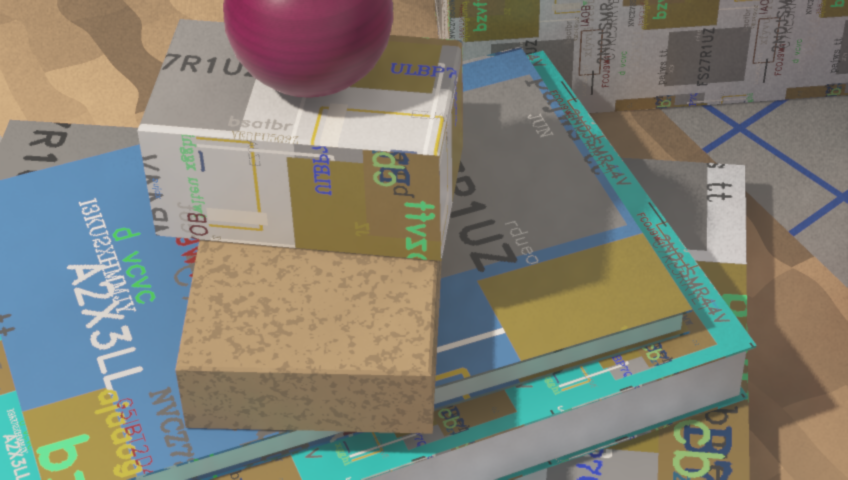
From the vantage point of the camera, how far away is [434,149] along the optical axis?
0.453 metres

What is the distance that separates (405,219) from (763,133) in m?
0.195

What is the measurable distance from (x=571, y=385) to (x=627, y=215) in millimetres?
59

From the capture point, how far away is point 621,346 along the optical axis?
502 mm

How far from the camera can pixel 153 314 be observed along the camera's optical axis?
502mm

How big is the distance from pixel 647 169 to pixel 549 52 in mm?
54

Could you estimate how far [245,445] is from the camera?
470mm

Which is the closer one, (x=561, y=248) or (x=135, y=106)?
(x=561, y=248)

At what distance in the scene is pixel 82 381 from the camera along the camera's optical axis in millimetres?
486

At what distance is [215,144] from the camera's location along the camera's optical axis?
1.512 feet

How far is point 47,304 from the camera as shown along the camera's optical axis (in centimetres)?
50.6

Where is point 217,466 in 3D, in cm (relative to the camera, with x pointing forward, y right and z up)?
(47.4, -5.4, -5.9)

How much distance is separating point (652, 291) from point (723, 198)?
0.084 meters

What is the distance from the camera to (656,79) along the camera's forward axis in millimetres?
620

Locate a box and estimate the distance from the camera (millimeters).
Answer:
[305,150], 458 millimeters

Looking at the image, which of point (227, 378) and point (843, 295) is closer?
point (227, 378)

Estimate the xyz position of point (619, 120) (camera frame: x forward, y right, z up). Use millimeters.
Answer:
(626, 67, 41)

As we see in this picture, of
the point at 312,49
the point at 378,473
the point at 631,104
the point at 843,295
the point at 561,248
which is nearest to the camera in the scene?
the point at 312,49
